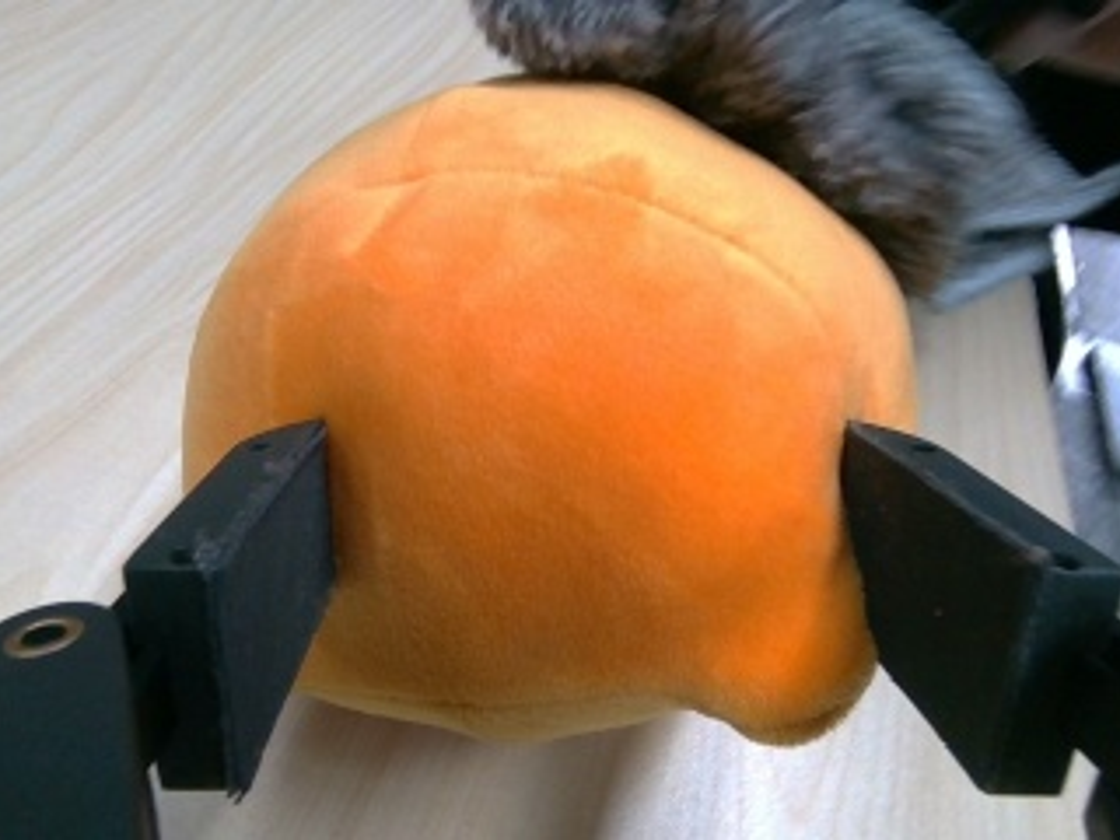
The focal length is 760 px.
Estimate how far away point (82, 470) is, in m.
0.187
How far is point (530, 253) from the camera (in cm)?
8.7
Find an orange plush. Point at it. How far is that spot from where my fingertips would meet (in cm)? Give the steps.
Where the fingertips would meet: pixel (575, 470), depth ~ 11.4 cm
Orange plush: pixel (579, 323), depth ~ 8.4 cm
Ahead = object depth - fingertip depth = 8.4 - 11.4 = -3.0 cm
Right of the fingertips ~ -0.2 cm
Down from the fingertips ~ -1.8 cm
Total distance = sqrt(ahead**2 + right**2 + down**2) = sqrt((-3.0)**2 + (-0.2)**2 + (-1.8)**2) = 3.5 cm
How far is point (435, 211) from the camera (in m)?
0.090
